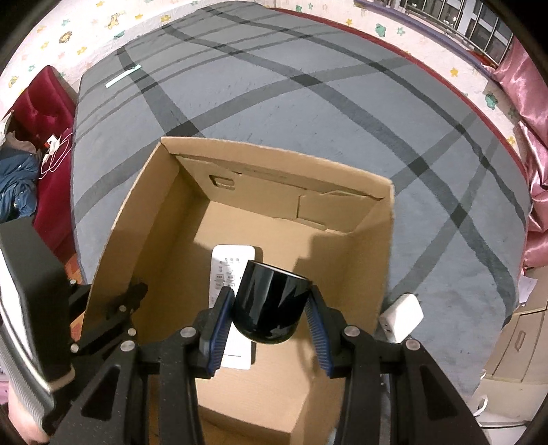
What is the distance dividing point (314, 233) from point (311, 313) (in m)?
0.154

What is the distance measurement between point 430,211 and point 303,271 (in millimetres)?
230

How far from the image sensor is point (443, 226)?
253mm

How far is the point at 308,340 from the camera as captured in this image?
210mm

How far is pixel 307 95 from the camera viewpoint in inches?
14.02

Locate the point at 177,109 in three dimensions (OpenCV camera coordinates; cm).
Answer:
(-19.7, -27.2, 35.8)

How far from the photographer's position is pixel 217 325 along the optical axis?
0.085 m

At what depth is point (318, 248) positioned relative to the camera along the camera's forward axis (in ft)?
0.802

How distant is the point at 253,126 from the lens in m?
0.324

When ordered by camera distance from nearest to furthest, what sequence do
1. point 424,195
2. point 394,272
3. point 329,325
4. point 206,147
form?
point 329,325, point 206,147, point 394,272, point 424,195

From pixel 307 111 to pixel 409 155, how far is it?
20.6 cm

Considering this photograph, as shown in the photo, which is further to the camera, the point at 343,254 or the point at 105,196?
the point at 105,196

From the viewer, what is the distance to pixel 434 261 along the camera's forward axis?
235 mm

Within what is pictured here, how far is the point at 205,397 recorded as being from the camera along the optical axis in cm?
19.0

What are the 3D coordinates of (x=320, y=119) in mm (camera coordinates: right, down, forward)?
(90, -211, 328)

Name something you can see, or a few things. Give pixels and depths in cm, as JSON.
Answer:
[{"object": "white charger block", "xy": [403, 317], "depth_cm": 19.8}, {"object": "glossy black cup", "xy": [270, 301], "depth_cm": 10.5}, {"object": "open cardboard box", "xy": [386, 260], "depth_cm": 12.6}, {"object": "white remote control", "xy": [227, 270], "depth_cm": 21.6}]

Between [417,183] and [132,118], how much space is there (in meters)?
0.609

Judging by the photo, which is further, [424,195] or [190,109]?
[190,109]
